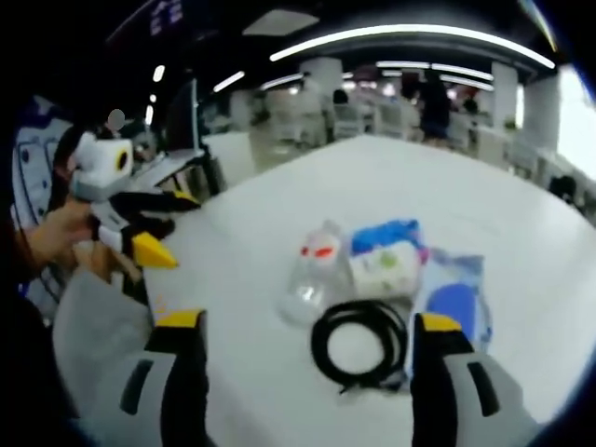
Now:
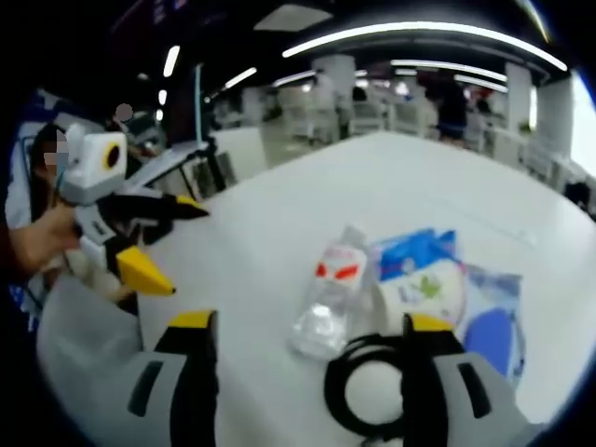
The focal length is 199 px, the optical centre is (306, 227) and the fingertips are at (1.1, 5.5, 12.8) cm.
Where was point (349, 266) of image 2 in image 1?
[326, 247]
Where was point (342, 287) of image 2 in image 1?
[320, 263]
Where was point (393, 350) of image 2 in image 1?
[364, 314]
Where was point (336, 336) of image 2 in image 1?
[317, 303]
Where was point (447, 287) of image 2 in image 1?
[402, 260]
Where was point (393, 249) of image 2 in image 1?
[362, 234]
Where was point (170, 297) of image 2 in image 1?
[174, 270]
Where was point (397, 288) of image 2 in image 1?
[362, 263]
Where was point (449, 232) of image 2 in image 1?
[412, 221]
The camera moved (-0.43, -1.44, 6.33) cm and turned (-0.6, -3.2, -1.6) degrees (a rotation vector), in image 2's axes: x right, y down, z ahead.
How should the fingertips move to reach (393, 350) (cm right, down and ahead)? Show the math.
Match in image 1: (364, 314)
Lens distortion: too large to triangulate
Depth ≈ 15.1 cm
Right of the camera ≈ 8.4 cm
Down from the camera ≈ 11.9 cm
Offset = (right, down, depth) − fingertips = (8.4, 11.9, 15.1) − (1.1, 5.5, 12.8) = (7.3, 6.4, 2.3) cm
Would the fingertips close on that exact spot? no
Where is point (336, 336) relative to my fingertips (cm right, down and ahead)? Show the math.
Match in image 1: (317, 303)
Lens distortion: too large to triangulate
Depth ≈ 16.4 cm
Right of the camera ≈ 2.8 cm
Down from the camera ≈ 10.3 cm
Offset = (right, down, depth) − fingertips = (2.8, 10.3, 16.4) − (1.1, 5.5, 12.8) = (1.7, 4.8, 3.6) cm
Would the fingertips close on that exact spot? no
